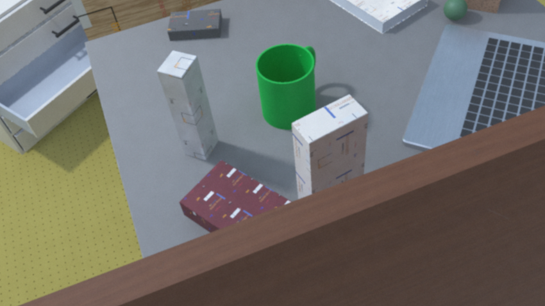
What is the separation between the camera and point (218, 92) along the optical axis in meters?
0.97

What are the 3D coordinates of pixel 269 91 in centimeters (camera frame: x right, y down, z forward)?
(-0.4, -9.4, 84.8)

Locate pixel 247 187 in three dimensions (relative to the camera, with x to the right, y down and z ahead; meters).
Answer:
(-0.037, 0.050, 0.796)

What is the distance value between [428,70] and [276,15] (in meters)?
0.33

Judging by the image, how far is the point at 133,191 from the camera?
33.64 inches

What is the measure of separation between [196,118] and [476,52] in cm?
50.9

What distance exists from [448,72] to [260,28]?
14.42 inches

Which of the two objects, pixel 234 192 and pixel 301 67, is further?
pixel 301 67

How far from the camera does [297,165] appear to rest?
29.03 inches

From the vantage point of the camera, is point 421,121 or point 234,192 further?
point 421,121

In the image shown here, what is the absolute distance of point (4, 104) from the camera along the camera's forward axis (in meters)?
1.78

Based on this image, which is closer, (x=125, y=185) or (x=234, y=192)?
(x=234, y=192)

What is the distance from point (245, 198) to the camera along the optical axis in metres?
0.78

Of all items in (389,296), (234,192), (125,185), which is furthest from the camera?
(125,185)

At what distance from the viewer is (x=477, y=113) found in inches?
34.53

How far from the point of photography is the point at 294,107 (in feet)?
2.84

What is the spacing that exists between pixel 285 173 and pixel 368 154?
134mm

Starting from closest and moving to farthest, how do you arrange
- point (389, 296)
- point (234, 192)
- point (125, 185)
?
point (389, 296) < point (234, 192) < point (125, 185)

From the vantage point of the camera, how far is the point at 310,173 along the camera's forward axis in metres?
0.70

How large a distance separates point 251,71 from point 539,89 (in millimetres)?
486

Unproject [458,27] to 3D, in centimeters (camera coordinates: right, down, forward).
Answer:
(34.1, -22.9, 100.8)

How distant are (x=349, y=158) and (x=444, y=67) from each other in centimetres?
33.4

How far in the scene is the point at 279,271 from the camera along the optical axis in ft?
0.98
